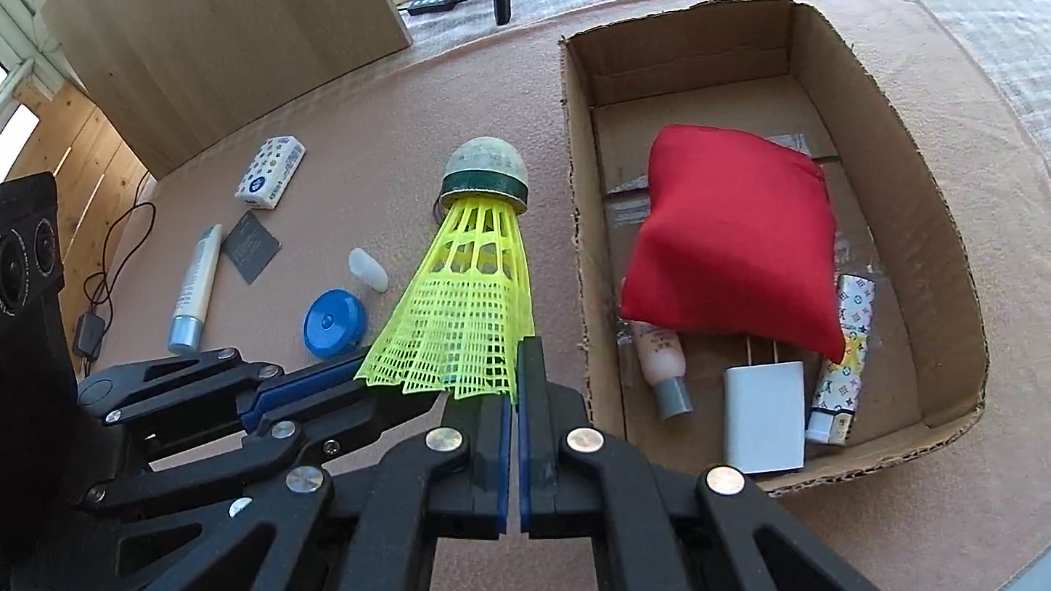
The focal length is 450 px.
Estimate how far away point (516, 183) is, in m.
0.139
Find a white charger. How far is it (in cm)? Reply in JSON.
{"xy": [764, 414], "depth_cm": 15.4}
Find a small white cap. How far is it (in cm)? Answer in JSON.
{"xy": [368, 271], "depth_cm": 28.8}
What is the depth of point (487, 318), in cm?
11.3
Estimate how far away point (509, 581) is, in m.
0.176
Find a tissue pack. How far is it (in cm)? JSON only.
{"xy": [268, 171], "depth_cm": 39.9}
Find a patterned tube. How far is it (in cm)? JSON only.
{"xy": [850, 360], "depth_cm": 15.8}
